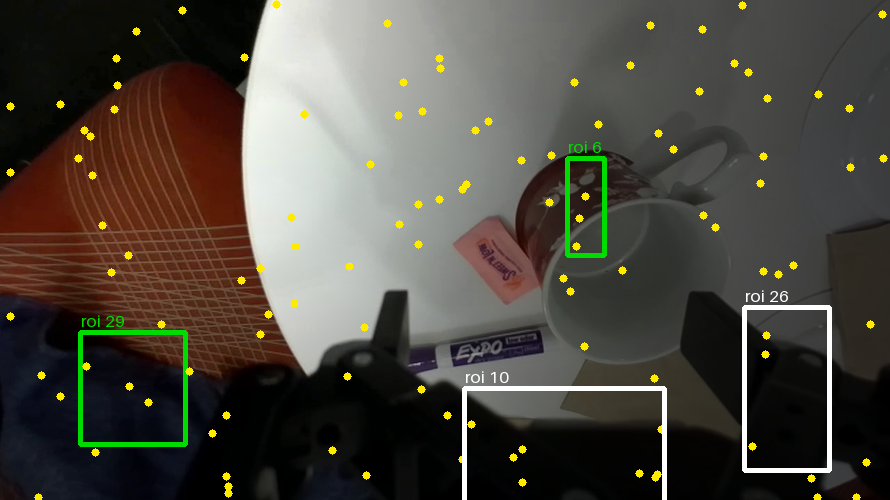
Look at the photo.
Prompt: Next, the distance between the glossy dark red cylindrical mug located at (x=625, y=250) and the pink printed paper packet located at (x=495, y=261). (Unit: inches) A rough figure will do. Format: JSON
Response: {"estimate_in": 3}

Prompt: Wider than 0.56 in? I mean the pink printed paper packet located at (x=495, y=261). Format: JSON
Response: {"estimate": true}

